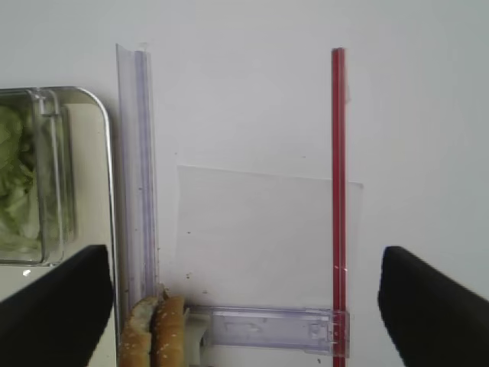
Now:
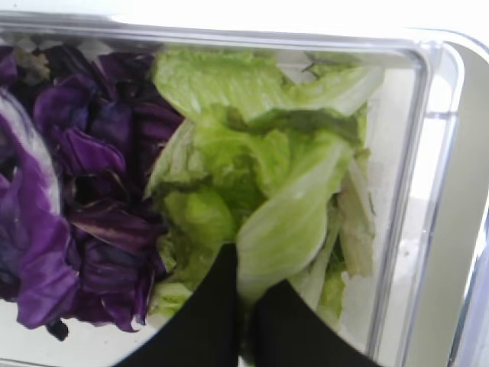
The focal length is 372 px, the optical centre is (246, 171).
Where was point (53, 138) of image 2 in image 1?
out of view
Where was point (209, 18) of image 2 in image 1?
out of view
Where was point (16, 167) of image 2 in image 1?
out of view
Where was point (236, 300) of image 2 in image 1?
on the gripper
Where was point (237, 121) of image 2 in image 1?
out of view
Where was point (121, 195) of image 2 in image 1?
out of view
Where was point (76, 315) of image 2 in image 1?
out of view
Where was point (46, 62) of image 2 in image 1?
out of view
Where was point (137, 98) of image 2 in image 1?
out of view
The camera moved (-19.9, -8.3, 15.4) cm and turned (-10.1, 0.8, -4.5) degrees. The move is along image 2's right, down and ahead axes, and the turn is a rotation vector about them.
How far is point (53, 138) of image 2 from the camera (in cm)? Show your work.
In image 1: out of view, so can't triangulate
Estimated depth ≈ 14.1 cm
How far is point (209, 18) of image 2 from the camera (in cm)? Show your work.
In image 1: out of view, so can't triangulate
Estimated depth ≈ 15.4 cm
